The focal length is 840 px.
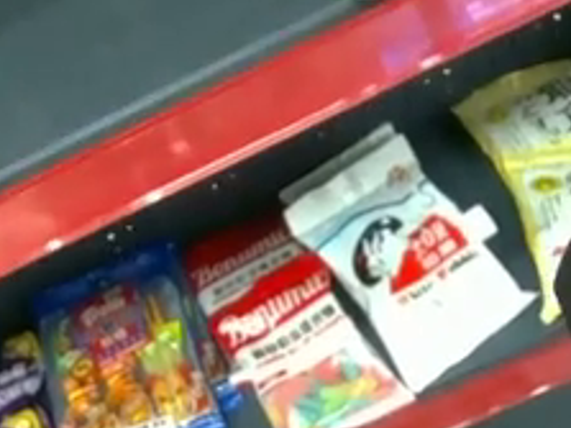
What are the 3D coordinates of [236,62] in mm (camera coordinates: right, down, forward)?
(-26, -74, 430)

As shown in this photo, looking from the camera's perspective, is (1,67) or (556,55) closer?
(1,67)

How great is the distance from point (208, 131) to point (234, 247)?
461 mm

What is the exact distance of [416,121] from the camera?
934 millimetres

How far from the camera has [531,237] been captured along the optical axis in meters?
0.805

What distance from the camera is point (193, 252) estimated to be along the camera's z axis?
90.0 centimetres

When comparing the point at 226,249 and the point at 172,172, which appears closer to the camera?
the point at 172,172

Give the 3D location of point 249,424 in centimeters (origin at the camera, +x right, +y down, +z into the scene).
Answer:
(-3.4, 19.3, 76.2)

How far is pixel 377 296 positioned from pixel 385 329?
3.1cm

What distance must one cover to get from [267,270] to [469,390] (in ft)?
0.729

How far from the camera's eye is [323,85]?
1.433ft

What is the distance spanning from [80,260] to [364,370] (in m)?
0.327

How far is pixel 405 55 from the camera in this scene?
44.2 centimetres

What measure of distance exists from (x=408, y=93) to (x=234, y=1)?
0.472m

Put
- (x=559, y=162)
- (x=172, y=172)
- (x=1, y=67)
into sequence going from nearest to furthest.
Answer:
(x=172, y=172) < (x=1, y=67) < (x=559, y=162)

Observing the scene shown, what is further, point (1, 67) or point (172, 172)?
point (1, 67)

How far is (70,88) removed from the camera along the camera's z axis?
0.460 meters

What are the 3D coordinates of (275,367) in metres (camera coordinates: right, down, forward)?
(-0.011, 0.141, 0.765)

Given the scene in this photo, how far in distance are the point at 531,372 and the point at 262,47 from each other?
1.480ft

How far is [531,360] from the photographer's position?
29.60 inches

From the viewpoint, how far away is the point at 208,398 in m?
0.764

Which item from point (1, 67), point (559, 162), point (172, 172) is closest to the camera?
point (172, 172)

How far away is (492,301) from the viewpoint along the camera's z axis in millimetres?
771
